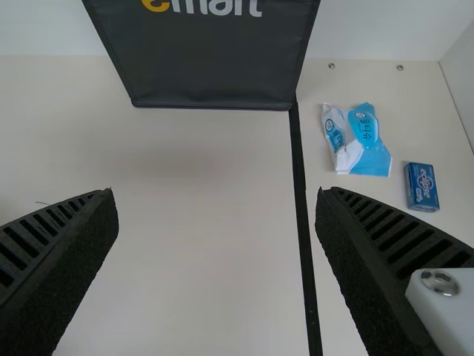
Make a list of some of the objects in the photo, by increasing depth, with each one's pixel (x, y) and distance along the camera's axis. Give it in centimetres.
black emart bag: [235, 54], 42.7 cm
blue white plastic packet: [356, 146], 44.2 cm
blue gum pack: [421, 187], 45.5 cm

